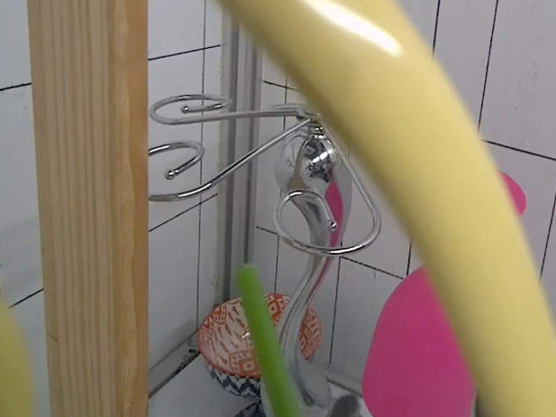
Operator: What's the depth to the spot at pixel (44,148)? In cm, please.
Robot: 25.5
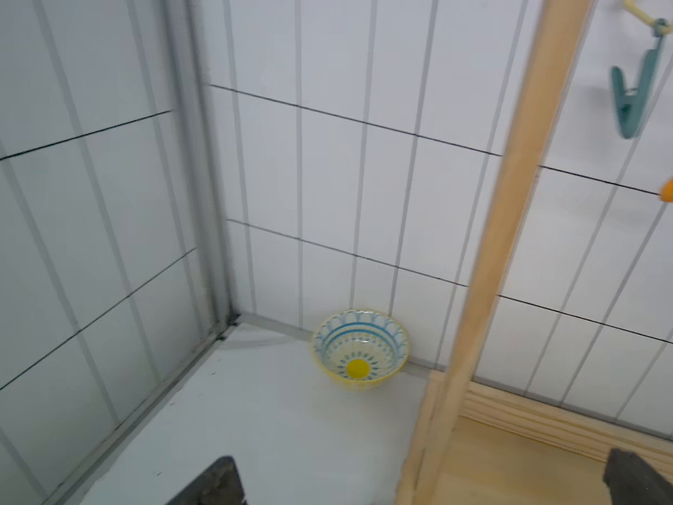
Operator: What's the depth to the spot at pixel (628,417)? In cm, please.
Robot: 40.9
